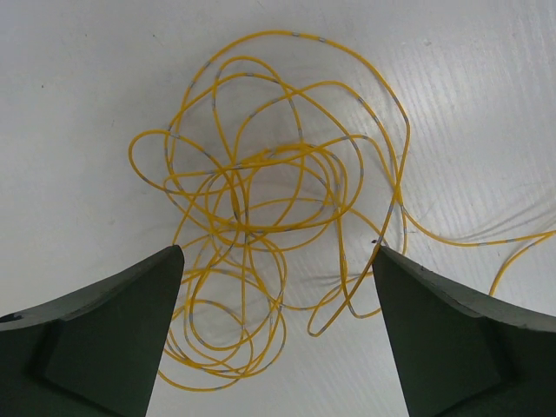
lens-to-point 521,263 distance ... 0.187 metres
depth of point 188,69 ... 0.176 metres
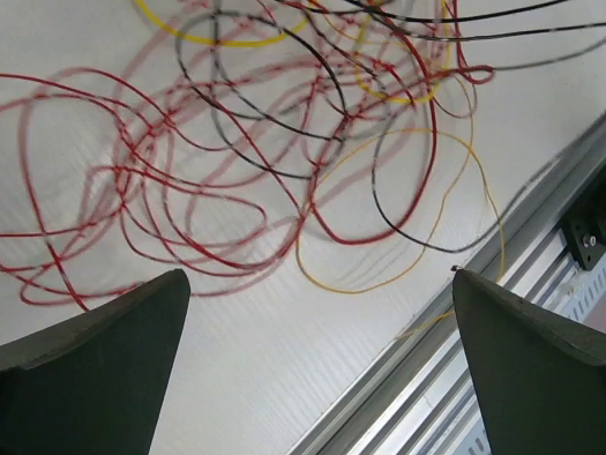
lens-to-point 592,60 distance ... 0.460 metres
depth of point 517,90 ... 0.402 metres
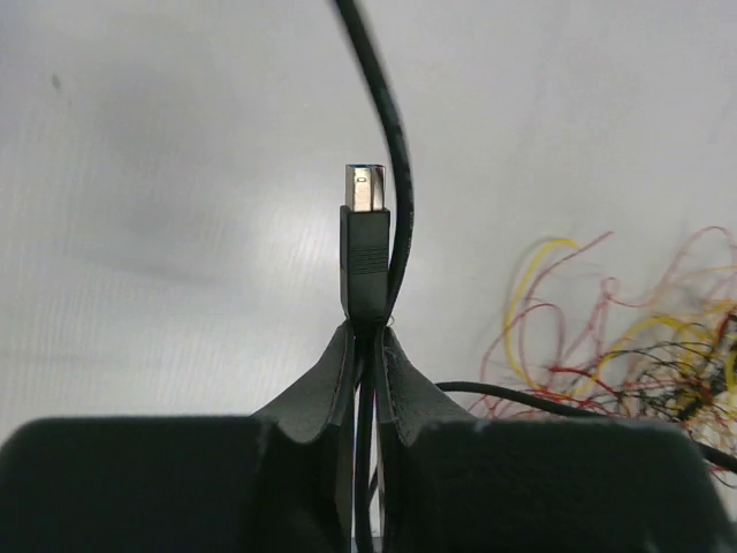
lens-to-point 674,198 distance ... 0.441 metres
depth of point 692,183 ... 0.448 metres
